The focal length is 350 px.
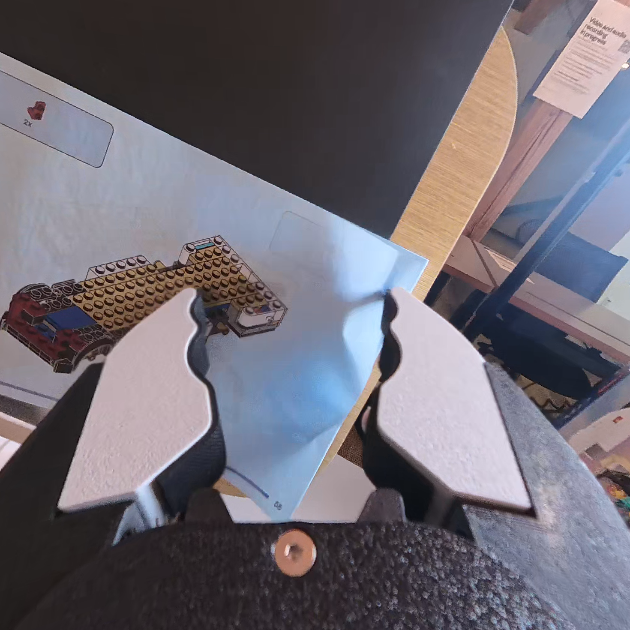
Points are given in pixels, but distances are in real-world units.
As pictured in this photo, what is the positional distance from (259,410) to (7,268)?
11.7 cm

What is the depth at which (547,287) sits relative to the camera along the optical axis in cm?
171.5

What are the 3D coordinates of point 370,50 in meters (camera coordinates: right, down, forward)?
(0.020, -0.094, 0.123)

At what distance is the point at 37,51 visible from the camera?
11.5 cm

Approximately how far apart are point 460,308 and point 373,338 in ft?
5.709

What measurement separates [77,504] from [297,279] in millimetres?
102

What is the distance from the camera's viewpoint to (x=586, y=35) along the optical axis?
5.711ft

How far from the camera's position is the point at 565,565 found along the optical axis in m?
0.054

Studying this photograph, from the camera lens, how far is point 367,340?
0.137 metres

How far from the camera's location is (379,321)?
135 millimetres

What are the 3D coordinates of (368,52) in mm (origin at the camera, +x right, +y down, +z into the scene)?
(19, -93, 123)

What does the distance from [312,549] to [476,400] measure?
0.165ft

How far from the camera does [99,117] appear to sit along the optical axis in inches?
4.75

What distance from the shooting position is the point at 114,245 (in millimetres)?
131

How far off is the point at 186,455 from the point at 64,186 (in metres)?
0.118

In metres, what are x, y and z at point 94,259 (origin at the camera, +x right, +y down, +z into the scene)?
(-0.088, -0.022, 0.131)

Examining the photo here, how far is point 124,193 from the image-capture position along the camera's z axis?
0.128m

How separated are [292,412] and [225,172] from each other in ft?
0.337
